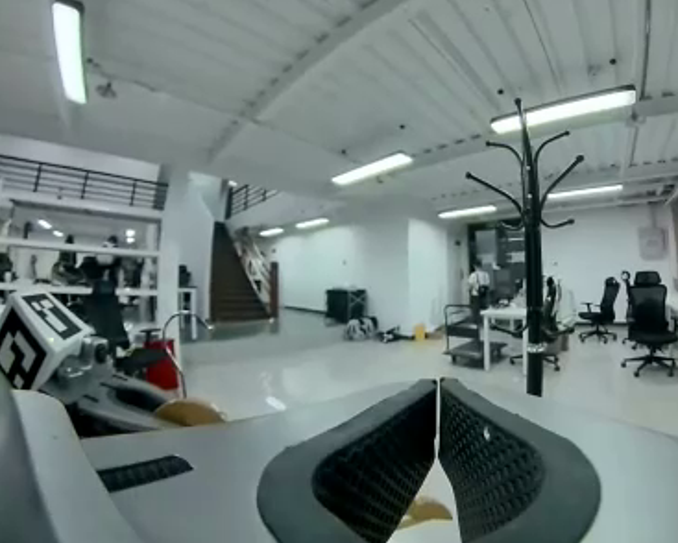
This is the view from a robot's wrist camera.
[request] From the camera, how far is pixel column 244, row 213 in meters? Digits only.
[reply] 6.40
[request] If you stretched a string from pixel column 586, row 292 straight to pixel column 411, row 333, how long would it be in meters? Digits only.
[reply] 3.63
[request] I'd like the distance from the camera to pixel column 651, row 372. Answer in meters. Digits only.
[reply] 1.77
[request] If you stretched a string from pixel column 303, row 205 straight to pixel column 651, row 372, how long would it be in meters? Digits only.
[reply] 6.21
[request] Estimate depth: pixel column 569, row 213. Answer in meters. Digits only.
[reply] 4.18
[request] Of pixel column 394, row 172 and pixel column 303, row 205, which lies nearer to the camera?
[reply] pixel column 394, row 172
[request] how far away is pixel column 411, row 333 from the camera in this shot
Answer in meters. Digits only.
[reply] 5.05
